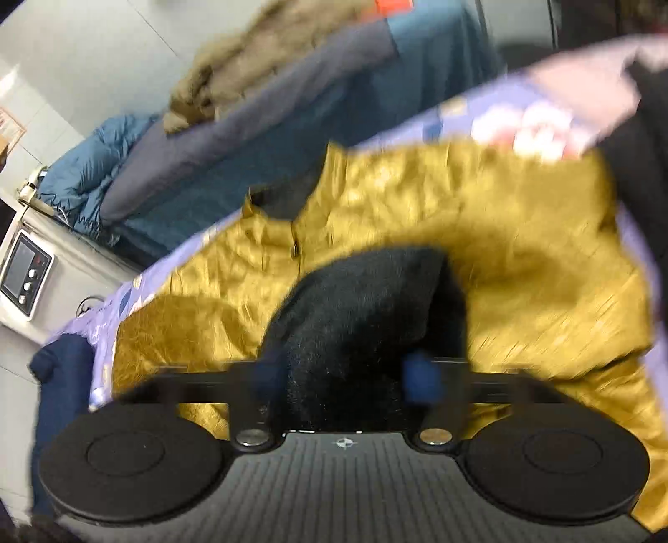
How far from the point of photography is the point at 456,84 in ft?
1.968

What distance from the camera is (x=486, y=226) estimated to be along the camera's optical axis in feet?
0.630

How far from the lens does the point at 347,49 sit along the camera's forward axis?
504mm

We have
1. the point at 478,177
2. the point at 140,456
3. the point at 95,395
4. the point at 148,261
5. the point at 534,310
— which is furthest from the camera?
the point at 148,261

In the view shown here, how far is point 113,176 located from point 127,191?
0.341 meters

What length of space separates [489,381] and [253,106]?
2.455 ft

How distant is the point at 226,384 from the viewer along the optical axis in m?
0.078

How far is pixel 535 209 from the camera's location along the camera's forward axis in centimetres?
17.9

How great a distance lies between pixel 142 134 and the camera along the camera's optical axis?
4.224ft

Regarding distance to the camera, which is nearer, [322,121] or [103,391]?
[103,391]

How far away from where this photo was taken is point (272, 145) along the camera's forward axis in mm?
731

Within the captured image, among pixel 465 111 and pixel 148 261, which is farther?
pixel 148 261

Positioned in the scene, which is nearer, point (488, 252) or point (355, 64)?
point (488, 252)

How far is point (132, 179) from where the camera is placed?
37.41 inches

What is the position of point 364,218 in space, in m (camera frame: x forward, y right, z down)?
(0.289, 0.020, -0.052)

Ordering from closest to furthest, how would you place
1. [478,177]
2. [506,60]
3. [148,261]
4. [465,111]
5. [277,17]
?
[478,177] → [465,111] → [277,17] → [506,60] → [148,261]

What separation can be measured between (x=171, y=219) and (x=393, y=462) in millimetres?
1220

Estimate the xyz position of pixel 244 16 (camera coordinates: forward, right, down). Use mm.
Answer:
(910, -405, -1056)

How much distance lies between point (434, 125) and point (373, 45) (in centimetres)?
29.8

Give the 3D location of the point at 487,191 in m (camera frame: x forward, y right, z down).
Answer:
(0.202, 0.103, -0.059)

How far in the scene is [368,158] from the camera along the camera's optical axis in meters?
0.321

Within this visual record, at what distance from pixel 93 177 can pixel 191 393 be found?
1535mm

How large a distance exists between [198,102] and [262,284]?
0.777 metres
